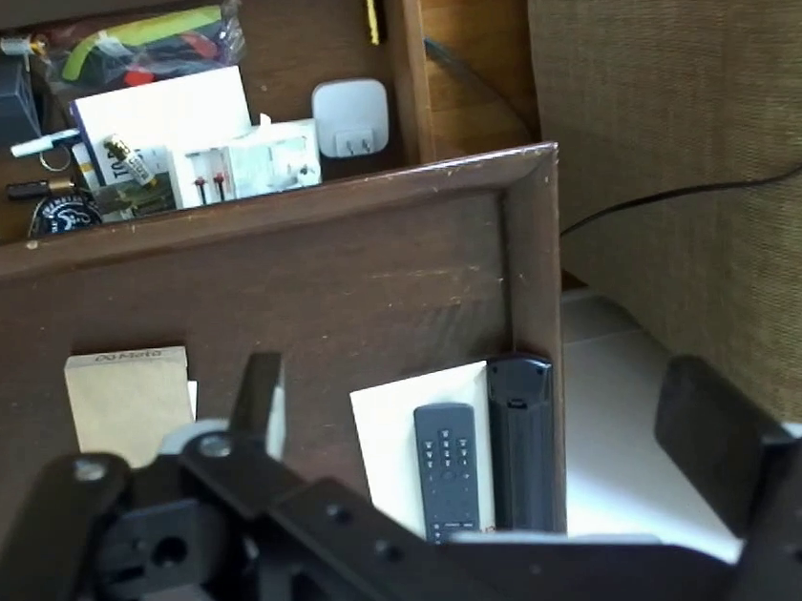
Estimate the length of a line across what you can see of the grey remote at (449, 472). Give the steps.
Real size ~ 4.3 cm
Edges: (420, 474), (476, 471)
Apparent size = sqrt((476 - 420)**2 + (474 - 471)**2) = 56 px
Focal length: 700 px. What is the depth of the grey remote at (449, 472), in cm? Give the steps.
Distance = focal length * real size / apparent size = 700 * 4.3 / 56 = 53.8 cm
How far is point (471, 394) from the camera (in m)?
0.546
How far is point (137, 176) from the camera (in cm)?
54.8
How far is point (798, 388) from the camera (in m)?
0.595
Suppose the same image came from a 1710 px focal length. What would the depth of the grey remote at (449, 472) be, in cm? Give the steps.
Distance = focal length * real size / apparent size = 1710 * 4.3 / 56 = 131.3 cm
